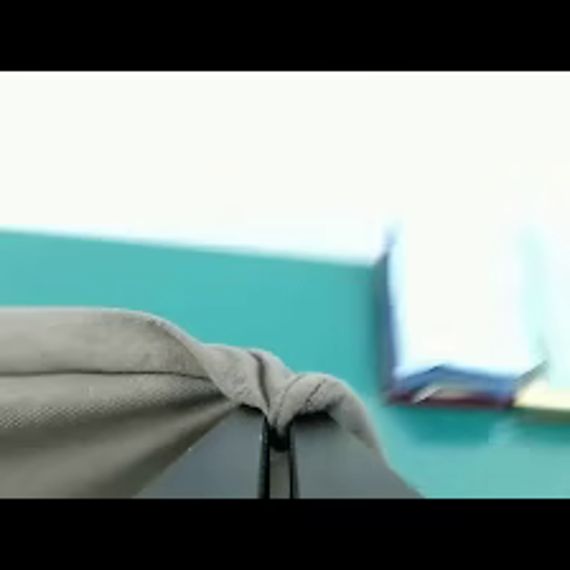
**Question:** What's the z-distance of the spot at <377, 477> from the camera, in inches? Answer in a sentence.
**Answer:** The distance between the lens and the spot at <377, 477> is 4.4 inches.

